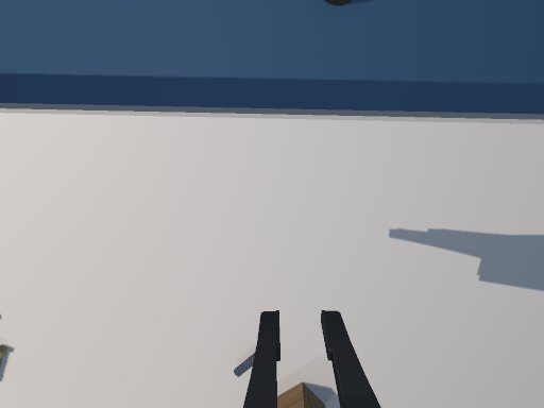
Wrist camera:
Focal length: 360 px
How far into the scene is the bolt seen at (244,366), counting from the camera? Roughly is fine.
24 centimeters.
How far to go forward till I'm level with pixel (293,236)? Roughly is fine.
8 centimeters.
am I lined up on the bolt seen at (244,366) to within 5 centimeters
No.
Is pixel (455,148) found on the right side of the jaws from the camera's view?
Yes.
